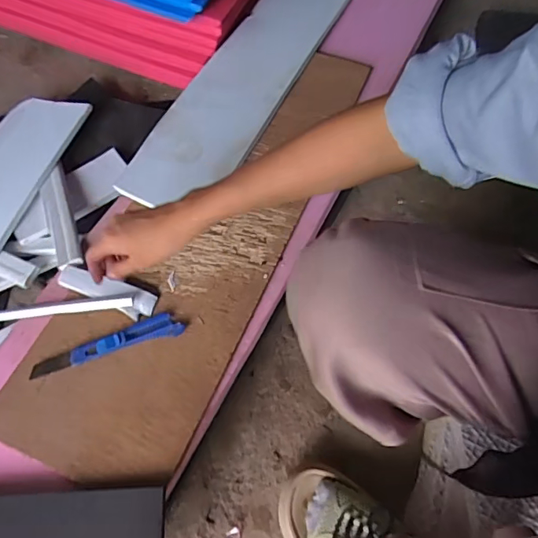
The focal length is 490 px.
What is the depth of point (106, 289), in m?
0.598
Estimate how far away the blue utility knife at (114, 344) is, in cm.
57.9
